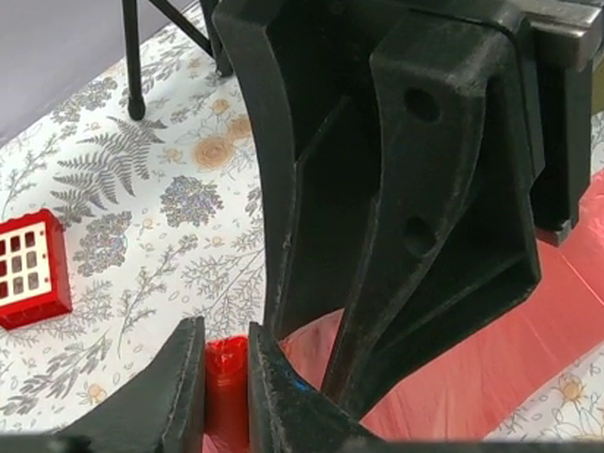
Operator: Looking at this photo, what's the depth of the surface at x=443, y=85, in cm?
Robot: 10.5 cm.
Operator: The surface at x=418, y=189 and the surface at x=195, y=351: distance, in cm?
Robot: 5.8 cm.
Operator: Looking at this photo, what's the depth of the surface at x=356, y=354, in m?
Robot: 0.156 m.
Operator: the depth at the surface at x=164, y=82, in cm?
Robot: 62.5 cm.
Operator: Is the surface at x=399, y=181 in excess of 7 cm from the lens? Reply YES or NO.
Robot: YES.
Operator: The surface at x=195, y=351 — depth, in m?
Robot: 0.116 m.
